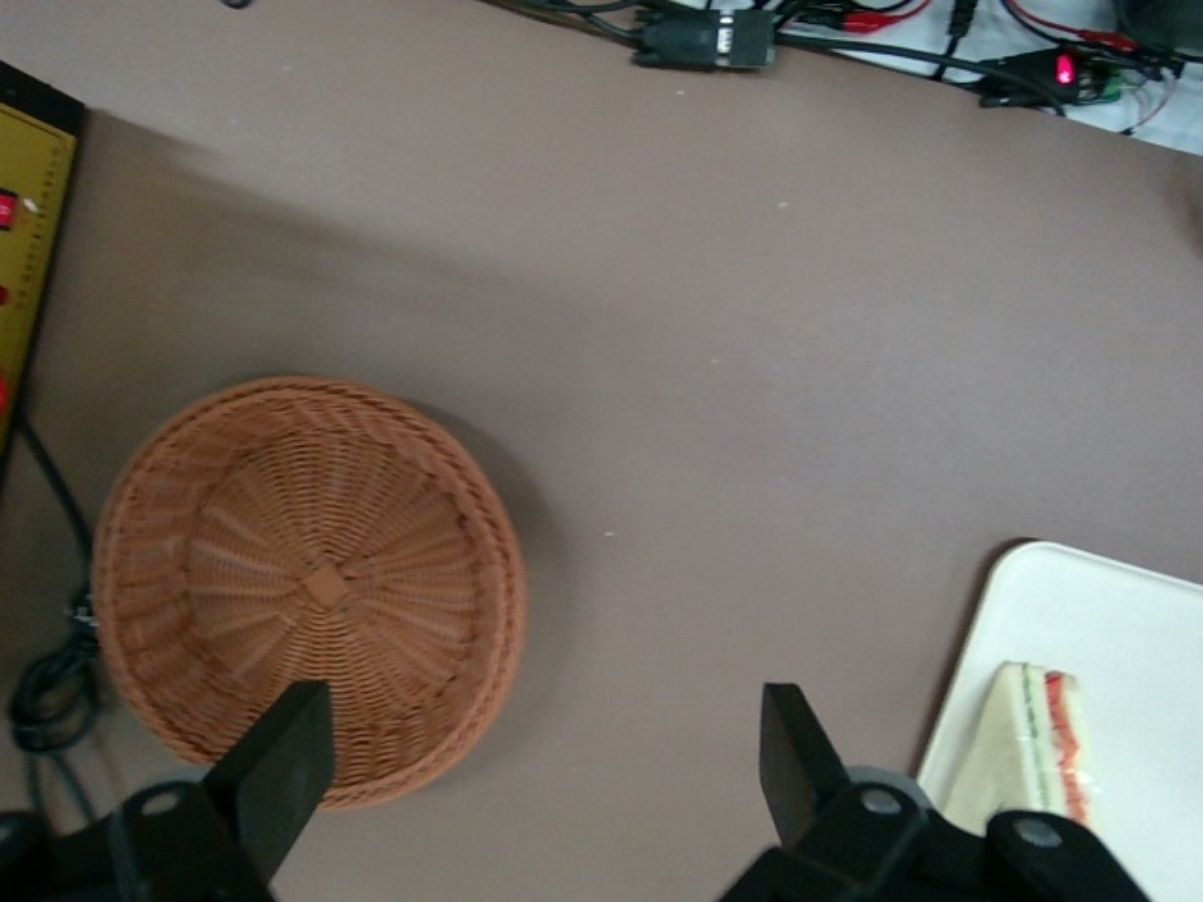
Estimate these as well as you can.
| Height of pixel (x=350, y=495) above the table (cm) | 1.6 |
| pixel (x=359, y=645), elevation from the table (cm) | 1.6 |
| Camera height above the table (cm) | 51.1 |
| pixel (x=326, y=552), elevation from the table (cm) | 1.6 |
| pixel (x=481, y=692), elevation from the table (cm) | 5.8 |
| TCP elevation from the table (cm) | 35.4 |
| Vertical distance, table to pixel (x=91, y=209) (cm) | 0.0 |
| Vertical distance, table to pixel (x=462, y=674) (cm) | 1.6 |
